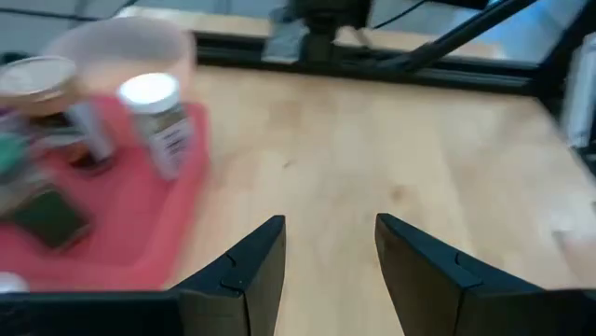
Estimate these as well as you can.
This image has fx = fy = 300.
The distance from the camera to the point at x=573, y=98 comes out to 418mm.
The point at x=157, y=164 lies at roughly 314mm from the camera.
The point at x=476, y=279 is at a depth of 61mm.
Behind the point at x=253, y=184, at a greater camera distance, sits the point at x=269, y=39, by 157mm.
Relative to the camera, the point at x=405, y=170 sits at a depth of 365mm.
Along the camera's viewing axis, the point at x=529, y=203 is 345mm out.
